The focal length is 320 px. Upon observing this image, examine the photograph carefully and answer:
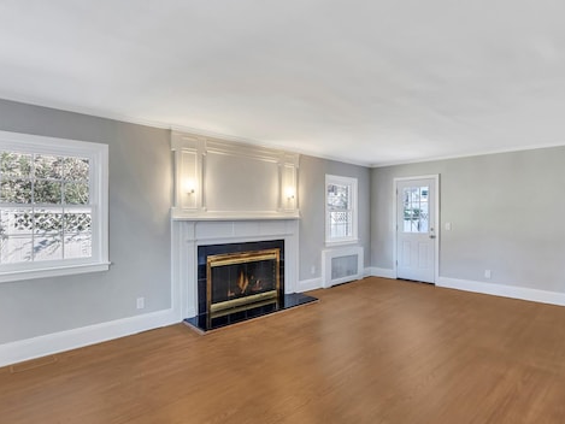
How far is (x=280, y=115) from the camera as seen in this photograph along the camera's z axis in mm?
3589

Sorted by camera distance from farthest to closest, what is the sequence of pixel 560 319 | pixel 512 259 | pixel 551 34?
pixel 512 259, pixel 560 319, pixel 551 34

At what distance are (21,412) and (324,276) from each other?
4.70 metres

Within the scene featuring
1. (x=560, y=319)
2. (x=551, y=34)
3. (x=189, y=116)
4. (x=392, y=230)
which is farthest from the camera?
(x=392, y=230)

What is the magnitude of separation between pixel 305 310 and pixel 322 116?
2.75 meters

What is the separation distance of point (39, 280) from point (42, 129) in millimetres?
1494

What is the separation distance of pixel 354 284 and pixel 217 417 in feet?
15.0

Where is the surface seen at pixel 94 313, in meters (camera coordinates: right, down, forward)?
(-2.06, 1.11, 3.43)

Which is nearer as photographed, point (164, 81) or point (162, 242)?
point (164, 81)

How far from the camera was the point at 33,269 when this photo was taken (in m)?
3.03

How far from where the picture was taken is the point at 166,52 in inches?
84.2

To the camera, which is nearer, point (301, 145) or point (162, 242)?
point (162, 242)

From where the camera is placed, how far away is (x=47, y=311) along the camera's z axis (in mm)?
3117

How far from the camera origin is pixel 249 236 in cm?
487

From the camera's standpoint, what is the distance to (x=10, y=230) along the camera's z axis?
2.95 meters

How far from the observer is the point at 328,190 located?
643cm

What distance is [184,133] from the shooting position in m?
4.10

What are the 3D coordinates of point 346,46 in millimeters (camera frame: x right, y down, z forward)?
(409, -1080, 2124)

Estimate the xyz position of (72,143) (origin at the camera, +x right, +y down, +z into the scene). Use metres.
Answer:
(-2.21, -0.72, 3.27)

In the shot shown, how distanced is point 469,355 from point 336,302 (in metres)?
2.08

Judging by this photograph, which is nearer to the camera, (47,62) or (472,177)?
(47,62)

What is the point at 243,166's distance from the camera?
4.83 metres

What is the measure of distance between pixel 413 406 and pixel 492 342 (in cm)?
181
